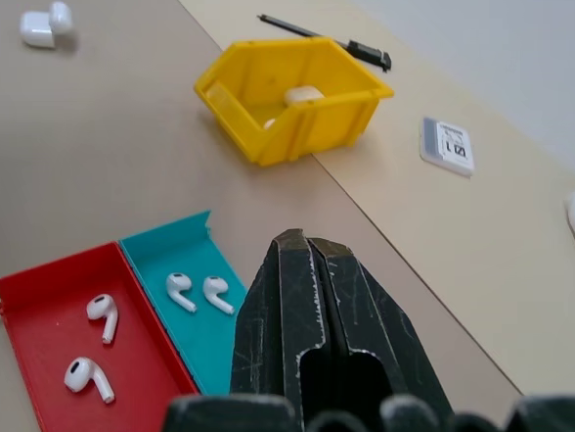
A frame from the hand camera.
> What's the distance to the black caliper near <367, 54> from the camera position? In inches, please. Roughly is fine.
It's roughly 25 inches from the lens.
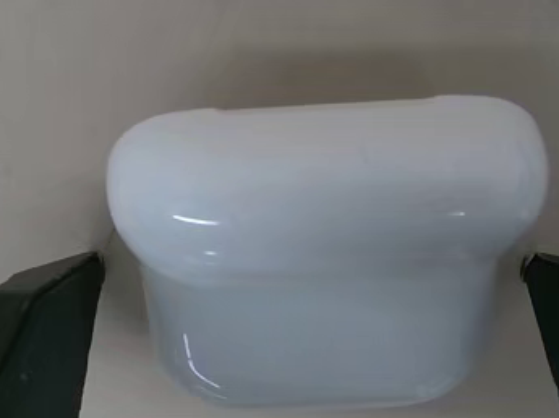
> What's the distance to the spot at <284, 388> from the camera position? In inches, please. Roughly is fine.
It's roughly 4 inches from the lens.
